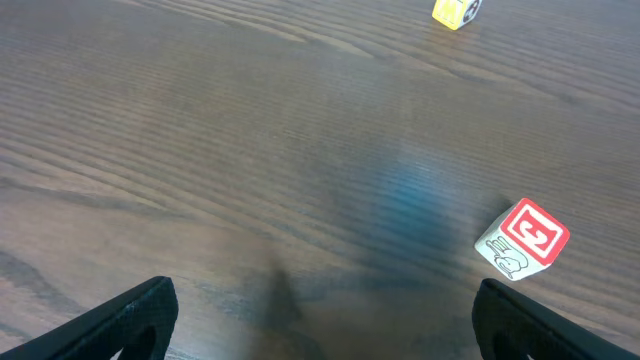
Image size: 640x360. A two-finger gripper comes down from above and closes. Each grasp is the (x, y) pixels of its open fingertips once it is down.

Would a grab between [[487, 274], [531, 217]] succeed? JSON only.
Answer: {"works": true}

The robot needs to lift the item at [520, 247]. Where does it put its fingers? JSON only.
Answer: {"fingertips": [[503, 200], [524, 299]]}

